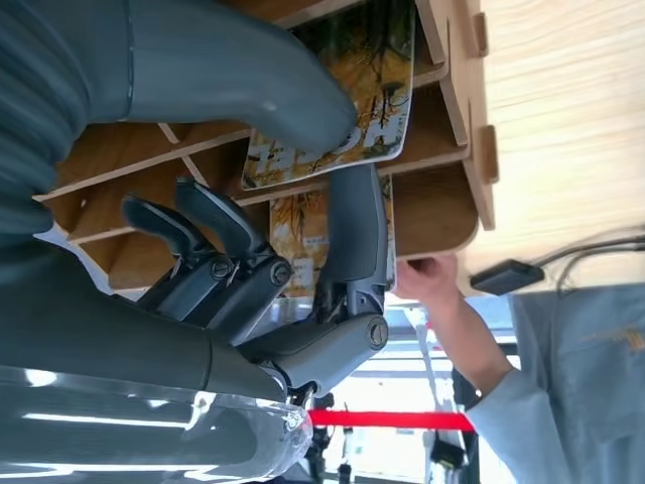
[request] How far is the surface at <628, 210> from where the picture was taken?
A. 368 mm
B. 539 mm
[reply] A
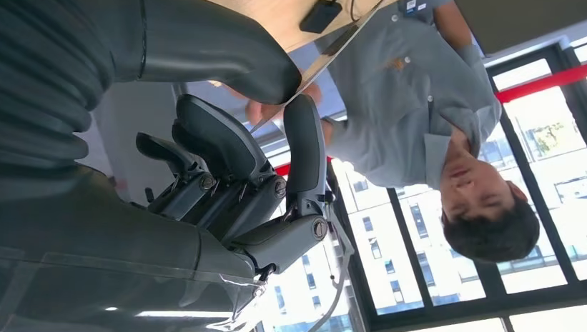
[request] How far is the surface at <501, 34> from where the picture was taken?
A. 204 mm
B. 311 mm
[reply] B
